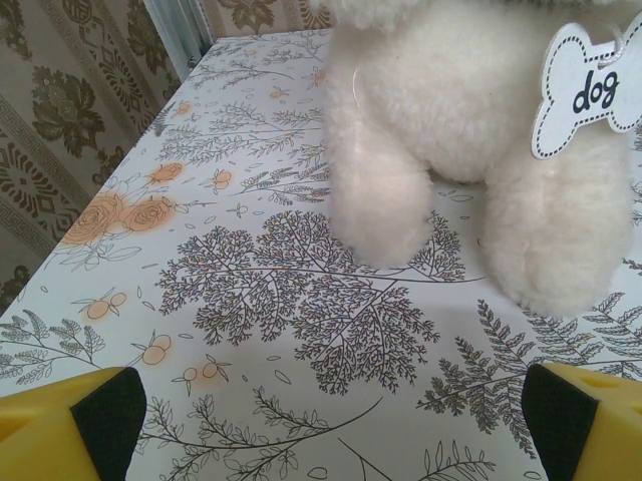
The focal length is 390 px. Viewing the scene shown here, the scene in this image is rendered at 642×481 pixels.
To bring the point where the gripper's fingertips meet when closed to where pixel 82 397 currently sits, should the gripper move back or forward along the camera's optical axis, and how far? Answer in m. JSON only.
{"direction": "back", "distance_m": 0.020}

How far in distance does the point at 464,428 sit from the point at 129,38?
0.429m

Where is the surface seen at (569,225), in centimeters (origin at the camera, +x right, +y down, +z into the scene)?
(9.1, -0.6, 14.3)

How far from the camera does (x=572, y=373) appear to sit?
82 millimetres

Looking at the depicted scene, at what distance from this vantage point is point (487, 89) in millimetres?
121

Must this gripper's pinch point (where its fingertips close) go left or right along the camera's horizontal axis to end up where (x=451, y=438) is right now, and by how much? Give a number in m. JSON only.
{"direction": "right", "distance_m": 0.044}

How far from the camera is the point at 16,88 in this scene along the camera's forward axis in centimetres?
27.8

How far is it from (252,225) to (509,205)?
133 mm

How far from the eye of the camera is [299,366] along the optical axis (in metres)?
0.165

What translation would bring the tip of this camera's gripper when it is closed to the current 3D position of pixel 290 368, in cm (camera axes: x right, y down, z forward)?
(-1.6, 2.0, 7.2)

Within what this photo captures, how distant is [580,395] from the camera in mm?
73

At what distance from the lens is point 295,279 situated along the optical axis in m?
0.194

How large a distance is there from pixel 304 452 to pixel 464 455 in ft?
0.187

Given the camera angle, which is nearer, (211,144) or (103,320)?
(103,320)

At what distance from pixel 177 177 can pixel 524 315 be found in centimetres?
22.3

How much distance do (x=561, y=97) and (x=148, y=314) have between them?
0.636 feet

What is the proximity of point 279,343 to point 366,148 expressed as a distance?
0.092 m

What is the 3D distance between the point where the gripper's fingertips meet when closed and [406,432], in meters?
0.067

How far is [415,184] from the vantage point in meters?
0.166

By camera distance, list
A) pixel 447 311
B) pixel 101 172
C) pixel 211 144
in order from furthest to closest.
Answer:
pixel 101 172 → pixel 211 144 → pixel 447 311

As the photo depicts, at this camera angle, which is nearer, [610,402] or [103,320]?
[610,402]

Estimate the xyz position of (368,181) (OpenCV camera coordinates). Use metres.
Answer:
(0.019, -0.025, 0.168)

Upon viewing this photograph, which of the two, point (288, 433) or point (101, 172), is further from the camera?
point (101, 172)

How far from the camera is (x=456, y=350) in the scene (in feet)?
0.520

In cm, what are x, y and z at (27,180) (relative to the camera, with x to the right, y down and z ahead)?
(-22.2, -4.5, 28.9)

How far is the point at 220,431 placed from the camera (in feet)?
0.503

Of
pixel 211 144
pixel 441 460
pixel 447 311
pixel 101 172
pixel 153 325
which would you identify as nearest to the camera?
pixel 441 460
